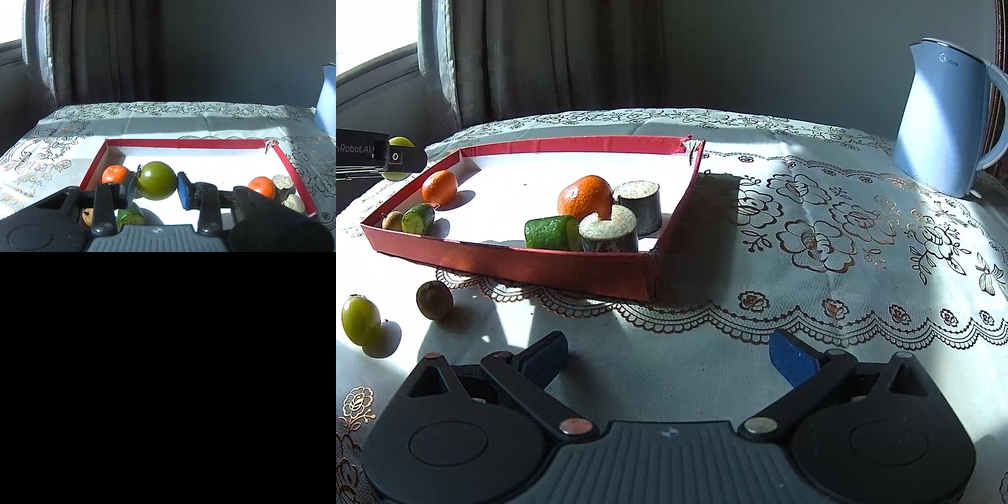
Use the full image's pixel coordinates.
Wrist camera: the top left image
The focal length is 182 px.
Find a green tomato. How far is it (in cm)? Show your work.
Pixel: (157, 180)
Endpoints: (156, 161), (156, 200)
Span in the image = 200 - 161 = 39 px
Real span ≈ 3.0 cm
Depth = focal length * real span / span in the image = 182 * 3.0 / 39 = 14.0 cm
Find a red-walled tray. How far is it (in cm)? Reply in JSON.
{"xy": [184, 143], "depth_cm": 31.8}
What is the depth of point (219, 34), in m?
1.065
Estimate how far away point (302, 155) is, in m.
0.311
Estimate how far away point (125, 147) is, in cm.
32.4
